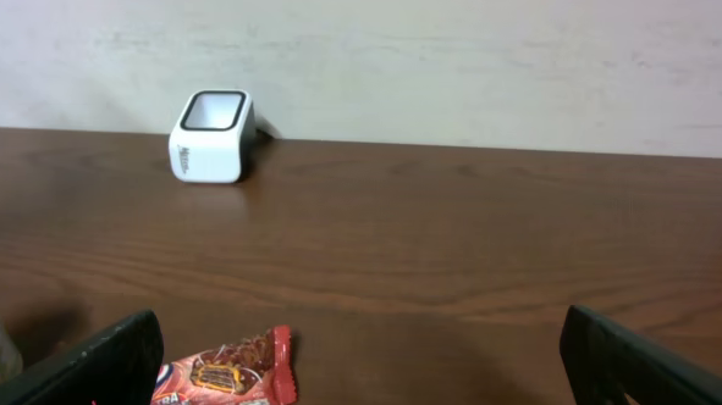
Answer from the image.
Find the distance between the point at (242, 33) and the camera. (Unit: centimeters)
About 54.5 centimeters
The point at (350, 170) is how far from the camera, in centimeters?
About 52.6 centimeters
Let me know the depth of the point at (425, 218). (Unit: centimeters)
About 43.1 centimeters
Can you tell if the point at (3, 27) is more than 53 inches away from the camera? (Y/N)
N
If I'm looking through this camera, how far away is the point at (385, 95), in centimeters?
About 57.0 centimeters
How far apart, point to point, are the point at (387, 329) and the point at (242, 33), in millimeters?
About 451 millimeters
